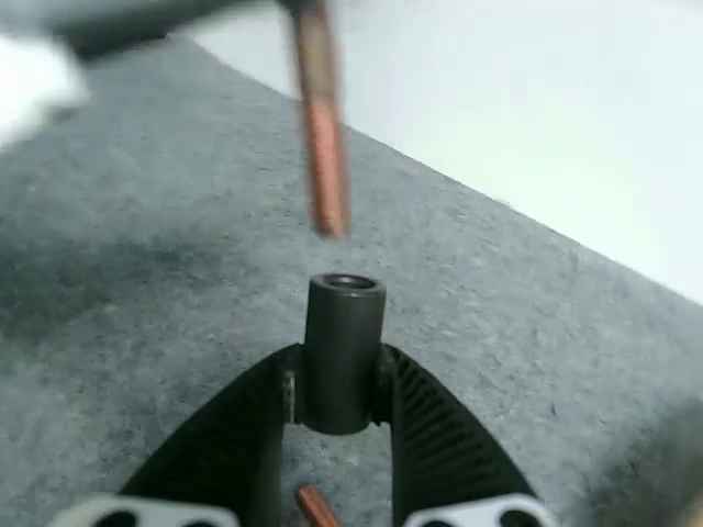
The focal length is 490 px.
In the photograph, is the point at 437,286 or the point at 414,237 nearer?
the point at 437,286

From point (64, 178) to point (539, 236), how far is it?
38.2 cm

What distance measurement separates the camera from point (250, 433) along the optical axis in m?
0.09

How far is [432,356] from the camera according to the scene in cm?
29.1

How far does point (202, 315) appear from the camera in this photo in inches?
10.89

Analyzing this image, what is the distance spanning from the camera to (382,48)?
1.630 feet

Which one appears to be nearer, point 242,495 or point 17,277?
point 242,495

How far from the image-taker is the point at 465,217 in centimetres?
44.0

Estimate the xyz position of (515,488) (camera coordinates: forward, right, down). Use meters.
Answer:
(0.080, 0.024, 0.036)

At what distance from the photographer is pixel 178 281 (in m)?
0.29

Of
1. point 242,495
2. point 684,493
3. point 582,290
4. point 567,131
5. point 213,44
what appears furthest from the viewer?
point 213,44

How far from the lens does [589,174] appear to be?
16.80 inches

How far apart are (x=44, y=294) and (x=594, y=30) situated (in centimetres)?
42.0

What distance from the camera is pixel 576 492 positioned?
24.0 centimetres

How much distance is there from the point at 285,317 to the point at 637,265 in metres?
0.32

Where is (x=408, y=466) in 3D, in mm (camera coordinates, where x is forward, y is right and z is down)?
(87, 8, 35)

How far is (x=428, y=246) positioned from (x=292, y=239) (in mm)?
108

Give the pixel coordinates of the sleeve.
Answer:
(343, 328)
